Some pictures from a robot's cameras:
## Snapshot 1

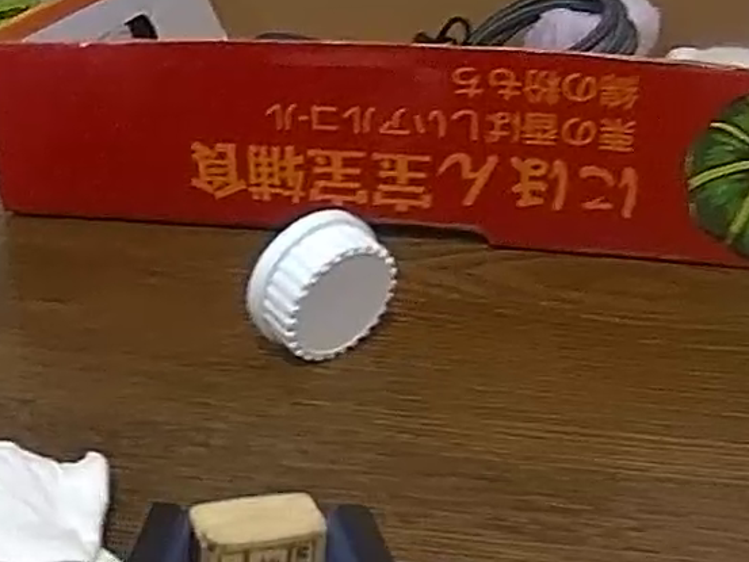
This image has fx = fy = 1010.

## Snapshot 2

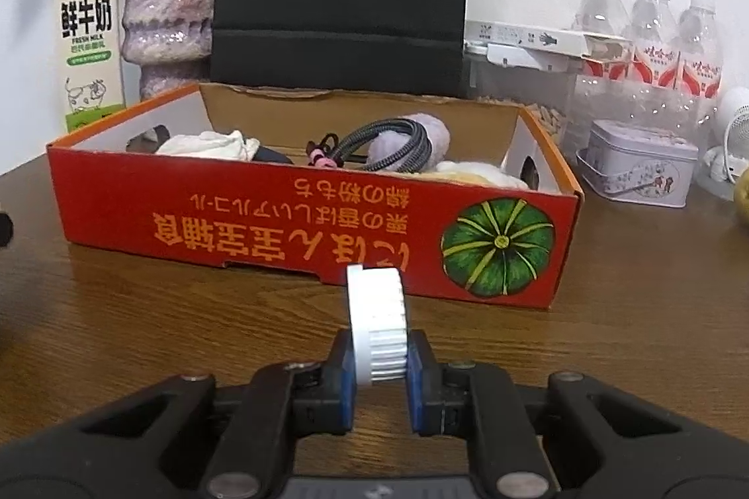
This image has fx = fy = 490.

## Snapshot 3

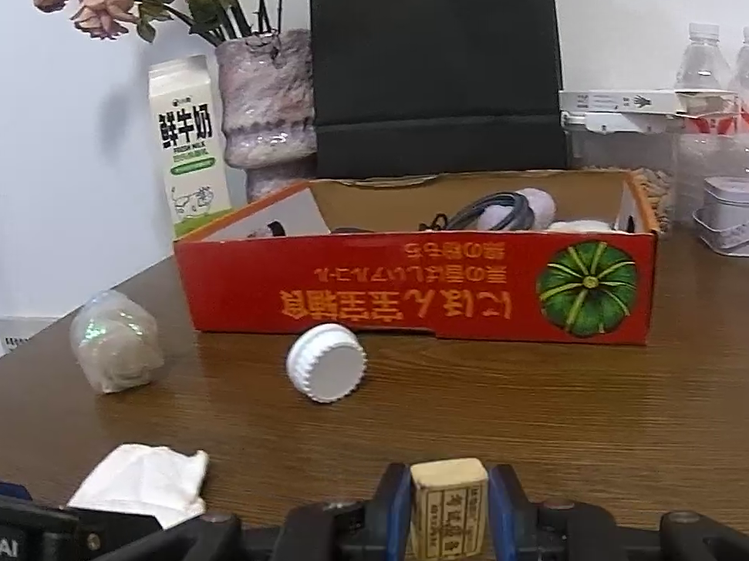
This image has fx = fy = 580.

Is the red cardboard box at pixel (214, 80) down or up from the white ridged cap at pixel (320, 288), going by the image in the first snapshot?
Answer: up
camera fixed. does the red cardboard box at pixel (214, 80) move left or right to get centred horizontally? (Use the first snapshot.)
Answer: right
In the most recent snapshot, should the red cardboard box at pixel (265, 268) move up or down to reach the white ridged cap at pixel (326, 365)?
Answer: down
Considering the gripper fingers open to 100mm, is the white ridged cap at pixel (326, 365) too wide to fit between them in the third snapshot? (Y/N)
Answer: N
